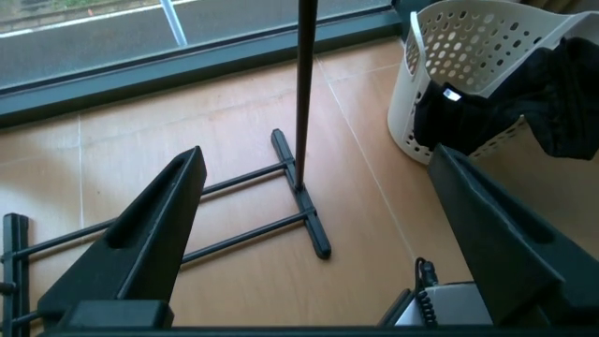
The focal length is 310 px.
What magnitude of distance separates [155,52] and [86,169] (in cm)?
46.1

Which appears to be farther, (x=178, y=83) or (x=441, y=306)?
(x=178, y=83)

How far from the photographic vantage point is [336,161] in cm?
94.8

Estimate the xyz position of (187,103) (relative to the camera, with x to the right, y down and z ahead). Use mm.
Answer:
(-375, -222, 1038)

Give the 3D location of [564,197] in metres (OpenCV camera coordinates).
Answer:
(0.786, 0.084, 0.895)

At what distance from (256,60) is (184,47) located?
255mm

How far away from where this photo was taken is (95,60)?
103.7 centimetres

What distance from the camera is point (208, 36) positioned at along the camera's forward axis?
111.4 centimetres

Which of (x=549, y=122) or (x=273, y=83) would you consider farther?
(x=273, y=83)

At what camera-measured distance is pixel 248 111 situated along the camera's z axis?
1.03 meters

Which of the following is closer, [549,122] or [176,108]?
[549,122]

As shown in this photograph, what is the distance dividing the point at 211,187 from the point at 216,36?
594mm

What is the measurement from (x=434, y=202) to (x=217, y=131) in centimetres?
69.8

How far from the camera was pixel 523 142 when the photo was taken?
3.215 ft

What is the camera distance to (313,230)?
824 millimetres

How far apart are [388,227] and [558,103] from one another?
0.47m

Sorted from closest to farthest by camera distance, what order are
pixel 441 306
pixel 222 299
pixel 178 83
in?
pixel 441 306
pixel 222 299
pixel 178 83

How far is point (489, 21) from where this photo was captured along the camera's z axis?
821 mm

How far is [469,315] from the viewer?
52.8cm

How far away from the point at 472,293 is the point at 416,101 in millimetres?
453

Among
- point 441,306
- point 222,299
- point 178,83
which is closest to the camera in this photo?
point 441,306

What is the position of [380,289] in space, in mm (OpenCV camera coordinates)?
(211, 310, 781)

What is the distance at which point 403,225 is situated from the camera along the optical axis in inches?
33.79
